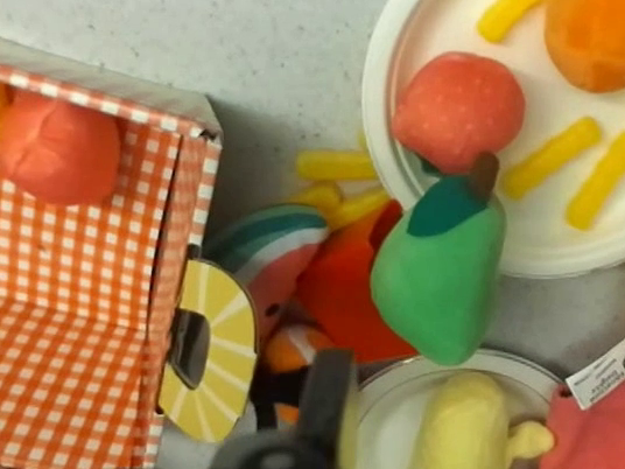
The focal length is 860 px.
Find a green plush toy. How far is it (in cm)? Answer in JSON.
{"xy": [434, 278], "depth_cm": 35.6}
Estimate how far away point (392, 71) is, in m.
0.380
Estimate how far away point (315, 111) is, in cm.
40.5
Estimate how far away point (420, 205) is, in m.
0.364
